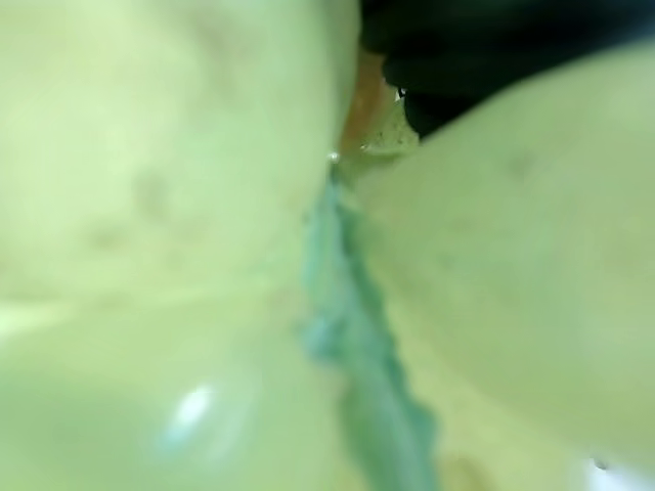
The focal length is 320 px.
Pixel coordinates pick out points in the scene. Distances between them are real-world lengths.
* **Euclidean the spot at (x=357, y=256)–the spot at (x=329, y=287):** 0.012 m
* **line length the spot at (x=354, y=295) to the spot at (x=624, y=317):** 0.056 m
* **estimated 3D distance, the spot at (x=56, y=259) to the spot at (x=563, y=124):** 0.110 m
* **sensor-to-spot at (x=357, y=256) distance:** 0.087 m
